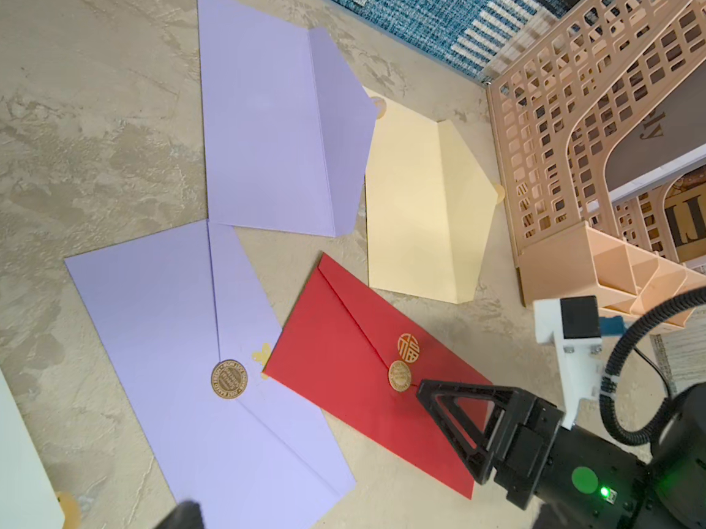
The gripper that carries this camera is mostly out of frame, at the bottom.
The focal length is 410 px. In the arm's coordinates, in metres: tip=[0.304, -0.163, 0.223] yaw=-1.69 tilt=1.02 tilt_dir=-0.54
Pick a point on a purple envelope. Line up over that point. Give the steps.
Purple envelope: at (201, 376)
Where the gripper would land: (189, 499)
Offset right in the image ≈ -0.005 m (as if seen from straight overhead; perspective puts the point's pixel right of the landing spot)
Offset up in the image ≈ 0.069 m
Image right, in the arm's axes = (cos(yaw), sin(yaw)) = (cos(-1.69), sin(-1.69)) = (-0.119, -0.993)
Image up, in the arm's axes = (-sin(yaw), cos(yaw)) = (0.993, -0.119)
Move = offset right × image right + offset up × image up = -0.005 × (-0.119, -0.993) + 0.069 × (0.993, -0.119) = (0.069, -0.003) m
Target = tip + move = (0.304, -0.163) + (0.069, -0.003) = (0.373, -0.166) m
Length of the move = √(0.069² + (-0.003)²) = 0.069 m
Lined up already (within 0.02 m)? 0.069 ≥ 0.02, so no
